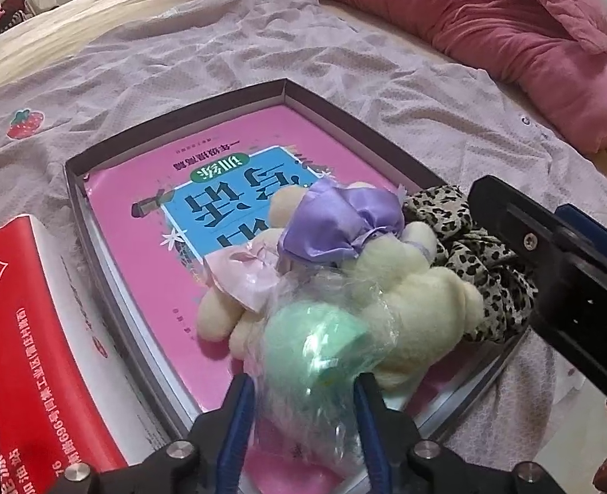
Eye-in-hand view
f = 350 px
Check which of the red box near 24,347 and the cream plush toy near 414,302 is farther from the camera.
Looks like the cream plush toy.
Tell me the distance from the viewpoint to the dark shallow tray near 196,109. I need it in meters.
0.29 m from the camera.
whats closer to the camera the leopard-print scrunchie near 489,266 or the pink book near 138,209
Closer: the leopard-print scrunchie
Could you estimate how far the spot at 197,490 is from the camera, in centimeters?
6 cm.
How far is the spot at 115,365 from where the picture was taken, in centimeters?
Somewhere near 13 cm.
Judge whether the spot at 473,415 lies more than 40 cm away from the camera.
no
